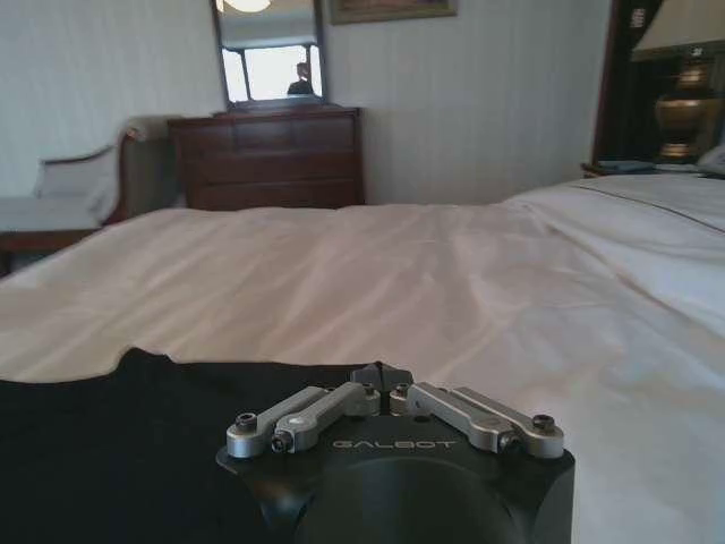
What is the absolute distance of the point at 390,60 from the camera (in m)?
2.934

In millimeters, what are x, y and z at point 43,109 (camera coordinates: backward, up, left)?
(-3129, 1185, 2236)

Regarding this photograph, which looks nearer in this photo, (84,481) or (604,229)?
(84,481)

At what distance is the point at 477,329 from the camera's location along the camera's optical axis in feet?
1.826

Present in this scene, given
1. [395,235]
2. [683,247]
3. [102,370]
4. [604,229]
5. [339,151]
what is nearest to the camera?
[102,370]

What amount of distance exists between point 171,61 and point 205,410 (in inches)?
126.65

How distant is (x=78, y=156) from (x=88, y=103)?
0.393m

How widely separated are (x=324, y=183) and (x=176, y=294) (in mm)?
2132

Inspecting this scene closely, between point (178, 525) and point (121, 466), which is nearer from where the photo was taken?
point (178, 525)

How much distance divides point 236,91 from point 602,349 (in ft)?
10.020

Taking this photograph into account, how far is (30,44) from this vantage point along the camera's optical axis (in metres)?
2.982

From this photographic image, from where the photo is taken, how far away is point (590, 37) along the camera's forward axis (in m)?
2.833

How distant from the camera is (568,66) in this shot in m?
2.895

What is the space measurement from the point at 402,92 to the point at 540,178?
1152 mm

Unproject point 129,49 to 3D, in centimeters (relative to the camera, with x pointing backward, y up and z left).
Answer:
(-296.8, 152.9, 153.9)

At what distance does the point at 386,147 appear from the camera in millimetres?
3136

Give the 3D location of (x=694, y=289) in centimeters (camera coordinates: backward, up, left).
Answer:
(-56.9, -1.8, -43.6)

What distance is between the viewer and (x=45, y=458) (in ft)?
1.223

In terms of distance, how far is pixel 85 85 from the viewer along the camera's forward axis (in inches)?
120.61

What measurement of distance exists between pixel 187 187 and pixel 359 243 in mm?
2217

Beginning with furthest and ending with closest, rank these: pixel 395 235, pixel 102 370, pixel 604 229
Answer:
1. pixel 395 235
2. pixel 604 229
3. pixel 102 370

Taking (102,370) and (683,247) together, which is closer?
(102,370)

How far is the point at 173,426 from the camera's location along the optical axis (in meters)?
0.401
